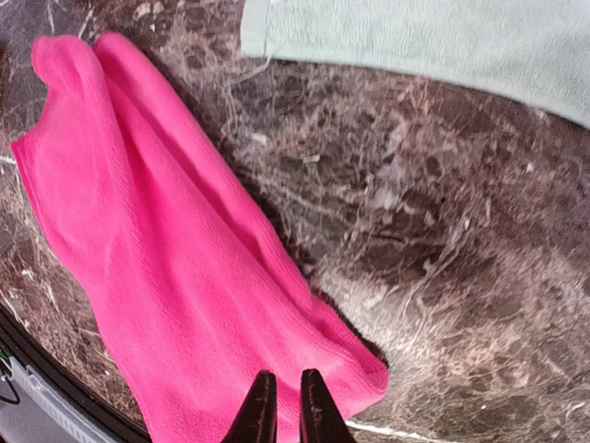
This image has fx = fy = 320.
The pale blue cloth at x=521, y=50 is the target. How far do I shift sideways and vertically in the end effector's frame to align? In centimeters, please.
Right by 11.6 cm / up by 11.6 cm
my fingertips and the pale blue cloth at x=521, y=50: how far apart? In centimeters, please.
About 18.0 cm
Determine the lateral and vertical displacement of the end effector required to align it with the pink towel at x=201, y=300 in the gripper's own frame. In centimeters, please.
Left by 4.6 cm / down by 2.1 cm
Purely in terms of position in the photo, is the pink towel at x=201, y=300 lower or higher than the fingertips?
Higher
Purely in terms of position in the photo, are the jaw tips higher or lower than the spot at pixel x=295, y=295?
Lower
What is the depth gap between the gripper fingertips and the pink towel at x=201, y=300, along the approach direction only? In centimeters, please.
About 6.7 cm
